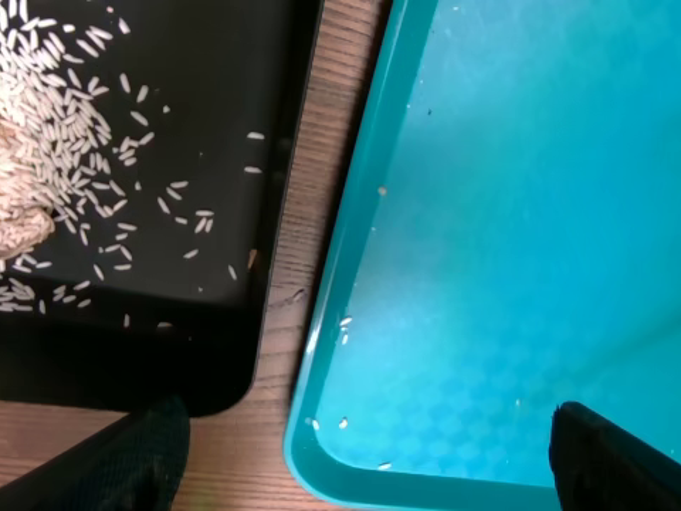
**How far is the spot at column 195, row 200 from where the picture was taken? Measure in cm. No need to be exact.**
approx. 19 centimeters

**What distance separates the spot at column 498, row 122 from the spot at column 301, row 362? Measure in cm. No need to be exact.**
approx. 14 centimeters

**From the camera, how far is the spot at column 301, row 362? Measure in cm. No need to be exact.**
approx. 23 centimeters

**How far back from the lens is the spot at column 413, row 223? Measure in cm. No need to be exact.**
approx. 20 centimeters

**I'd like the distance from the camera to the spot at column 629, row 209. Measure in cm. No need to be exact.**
approx. 20 centimeters

